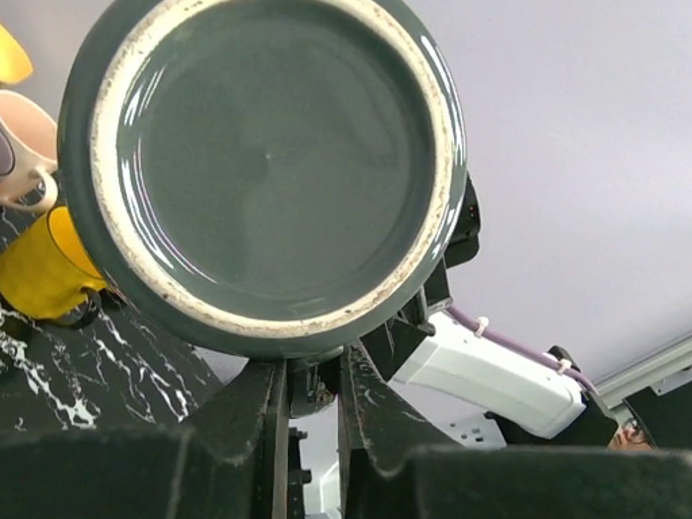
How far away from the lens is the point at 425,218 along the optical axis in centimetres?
11.2

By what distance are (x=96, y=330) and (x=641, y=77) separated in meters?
0.726

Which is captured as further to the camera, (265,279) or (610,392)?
(610,392)

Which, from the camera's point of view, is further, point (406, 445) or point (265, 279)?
point (265, 279)

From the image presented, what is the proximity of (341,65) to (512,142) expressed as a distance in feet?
2.160

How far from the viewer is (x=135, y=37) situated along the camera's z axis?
9.3 centimetres

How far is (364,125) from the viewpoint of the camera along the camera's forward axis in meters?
0.107

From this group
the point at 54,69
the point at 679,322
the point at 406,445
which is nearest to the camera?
the point at 406,445

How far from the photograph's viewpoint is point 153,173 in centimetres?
10.1

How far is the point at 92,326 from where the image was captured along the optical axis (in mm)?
573

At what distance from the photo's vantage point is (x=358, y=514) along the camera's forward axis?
7.1 cm

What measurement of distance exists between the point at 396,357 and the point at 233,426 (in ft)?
0.999

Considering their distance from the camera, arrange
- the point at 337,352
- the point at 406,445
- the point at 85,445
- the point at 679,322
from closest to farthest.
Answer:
the point at 85,445, the point at 406,445, the point at 337,352, the point at 679,322

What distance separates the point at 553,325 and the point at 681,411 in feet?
0.930

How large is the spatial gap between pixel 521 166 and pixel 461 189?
651mm

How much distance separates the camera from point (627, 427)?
85.8 centimetres

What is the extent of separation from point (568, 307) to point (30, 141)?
0.713 metres

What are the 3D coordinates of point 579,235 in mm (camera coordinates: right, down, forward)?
(322, -32, 742)

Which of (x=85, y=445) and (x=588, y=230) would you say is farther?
(x=588, y=230)

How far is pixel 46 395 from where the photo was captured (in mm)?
464

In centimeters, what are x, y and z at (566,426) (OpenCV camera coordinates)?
(18.7, 14.1, 44.5)

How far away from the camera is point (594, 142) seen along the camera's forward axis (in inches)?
27.83

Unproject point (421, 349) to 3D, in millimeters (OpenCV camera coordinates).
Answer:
(54, 66, 384)
